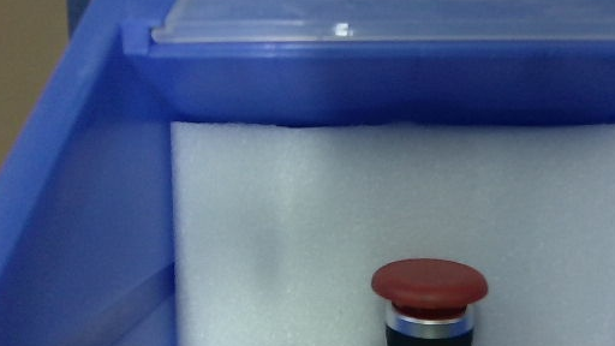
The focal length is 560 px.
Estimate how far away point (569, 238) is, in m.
0.21
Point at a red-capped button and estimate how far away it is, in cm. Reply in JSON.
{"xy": [418, 284], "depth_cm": 17.9}
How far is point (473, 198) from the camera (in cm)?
20.6
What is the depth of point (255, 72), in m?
0.18
